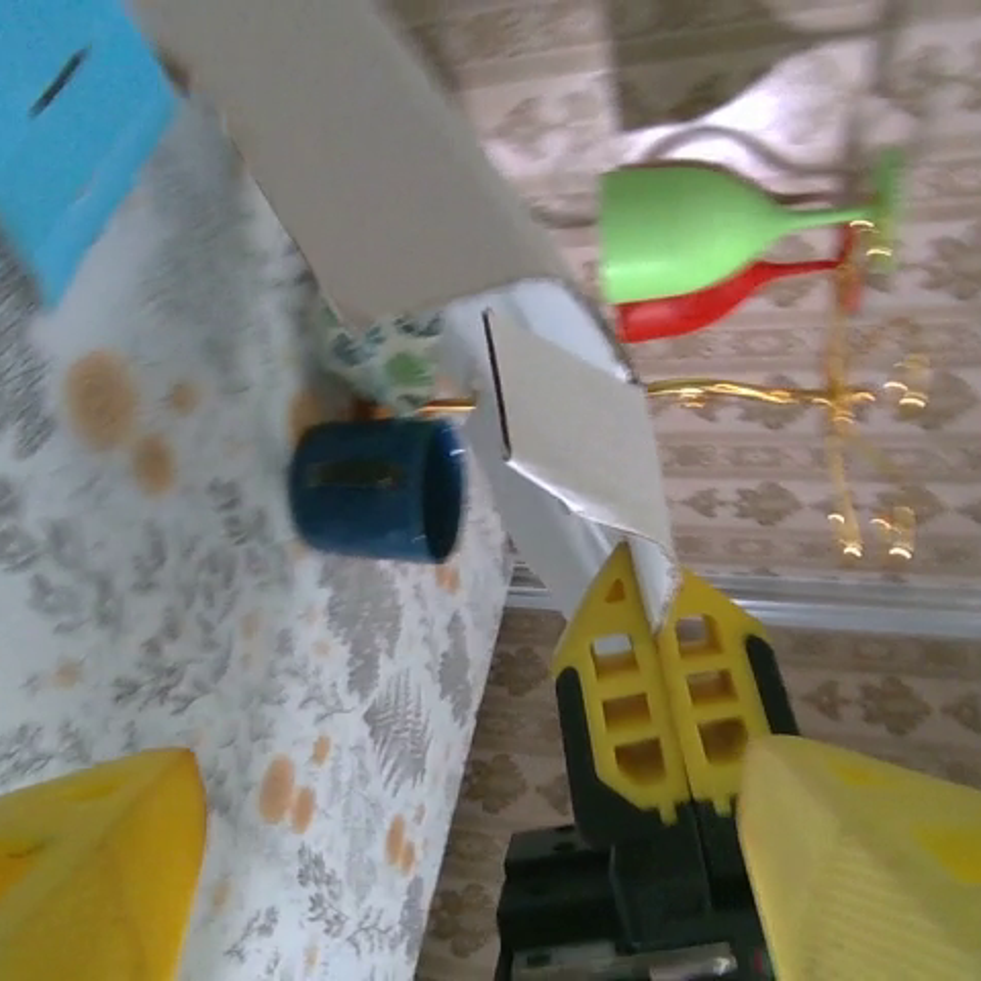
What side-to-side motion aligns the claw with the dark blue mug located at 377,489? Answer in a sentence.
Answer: The side offset from the fingertips to the dark blue mug located at 377,489 works out to 4.9 centimetres to the left.
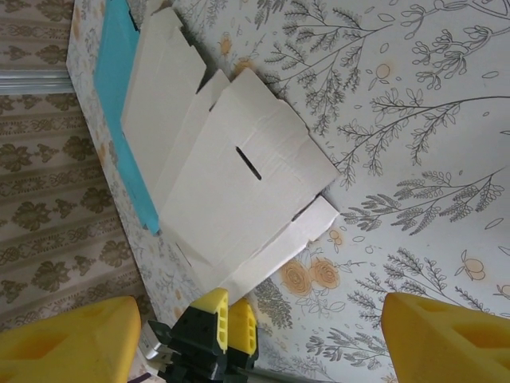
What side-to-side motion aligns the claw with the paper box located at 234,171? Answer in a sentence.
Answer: The side offset from the fingertips to the paper box located at 234,171 works out to 2.2 centimetres to the left.
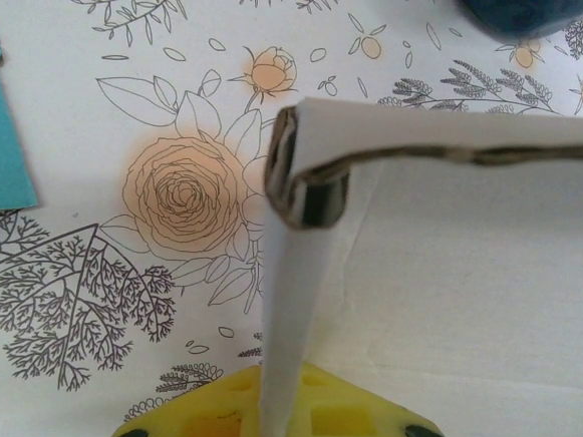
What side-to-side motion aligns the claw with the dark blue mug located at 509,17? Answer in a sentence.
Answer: The side offset from the fingertips to the dark blue mug located at 509,17 works out to 10.3 centimetres to the right.
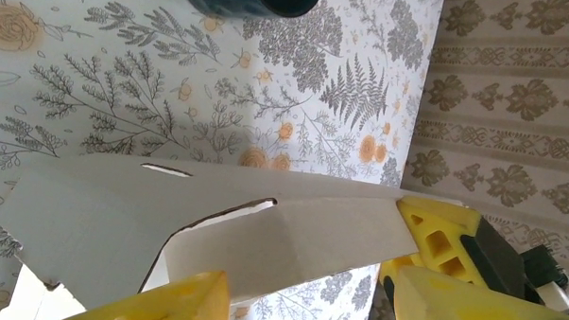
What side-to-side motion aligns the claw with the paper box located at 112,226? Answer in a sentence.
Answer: The side offset from the fingertips to the paper box located at 112,226 works out to 6.5 centimetres to the left.
